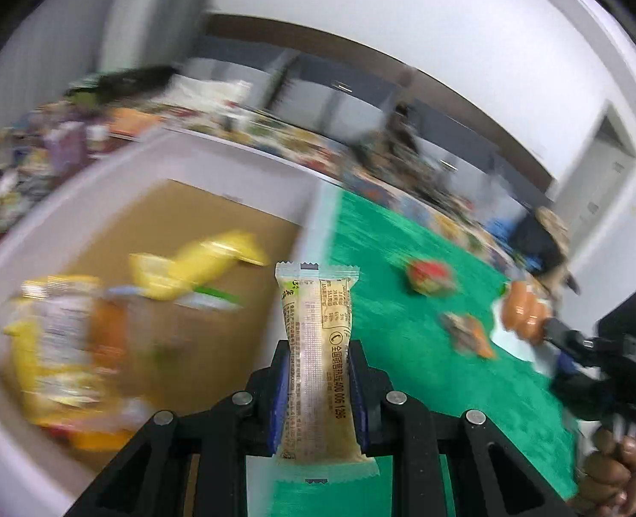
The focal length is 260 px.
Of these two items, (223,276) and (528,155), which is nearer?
(223,276)

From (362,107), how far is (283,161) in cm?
95.5

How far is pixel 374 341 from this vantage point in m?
0.330

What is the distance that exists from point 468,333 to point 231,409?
0.446 meters

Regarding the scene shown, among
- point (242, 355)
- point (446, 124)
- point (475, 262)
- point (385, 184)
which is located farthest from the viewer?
point (446, 124)

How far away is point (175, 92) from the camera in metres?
1.015

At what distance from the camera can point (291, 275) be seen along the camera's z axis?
0.132 meters

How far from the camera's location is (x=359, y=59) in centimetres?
110.5

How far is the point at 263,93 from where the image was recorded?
114.1 cm

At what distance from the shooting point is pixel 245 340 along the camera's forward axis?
0.881 feet

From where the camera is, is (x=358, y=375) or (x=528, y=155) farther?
(x=528, y=155)

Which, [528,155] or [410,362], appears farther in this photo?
[528,155]

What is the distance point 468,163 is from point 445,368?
1.258m

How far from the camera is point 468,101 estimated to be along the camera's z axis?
1.124 meters

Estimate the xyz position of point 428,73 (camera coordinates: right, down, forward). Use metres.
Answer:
(0.608, -1.041, 1.108)

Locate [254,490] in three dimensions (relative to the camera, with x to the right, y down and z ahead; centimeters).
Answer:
(-3.9, 13.7, 10.9)

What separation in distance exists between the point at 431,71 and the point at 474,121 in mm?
373

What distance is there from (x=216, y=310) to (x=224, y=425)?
240mm

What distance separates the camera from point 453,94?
1122 mm

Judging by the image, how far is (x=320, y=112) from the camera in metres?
1.133

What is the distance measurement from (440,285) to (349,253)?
6.70 inches

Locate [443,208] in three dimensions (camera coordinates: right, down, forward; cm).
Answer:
(55.8, -23.3, 107.0)

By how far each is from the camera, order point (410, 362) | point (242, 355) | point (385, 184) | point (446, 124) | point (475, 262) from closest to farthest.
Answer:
point (242, 355), point (410, 362), point (475, 262), point (385, 184), point (446, 124)
